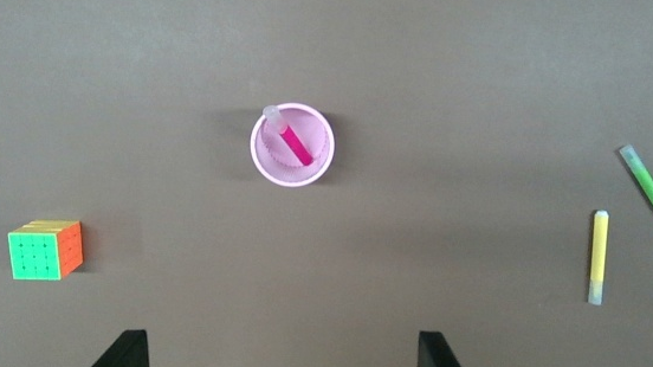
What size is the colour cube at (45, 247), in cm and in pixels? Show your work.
Physical size ≈ 7.7 cm
Edge pixels: (45, 220), (45, 279)
Apparent size = 279 - 220 = 59 px
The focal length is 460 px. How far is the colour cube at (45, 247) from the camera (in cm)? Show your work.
Depth = focal length × physical size / apparent size = 460 × 7.7 / 59 = 60.0 cm
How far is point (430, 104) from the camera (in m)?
0.58
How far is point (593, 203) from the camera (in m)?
0.61
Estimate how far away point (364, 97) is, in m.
0.58
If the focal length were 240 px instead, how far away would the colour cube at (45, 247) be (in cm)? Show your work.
Depth = focal length × physical size / apparent size = 240 × 7.7 / 59 = 31.3 cm
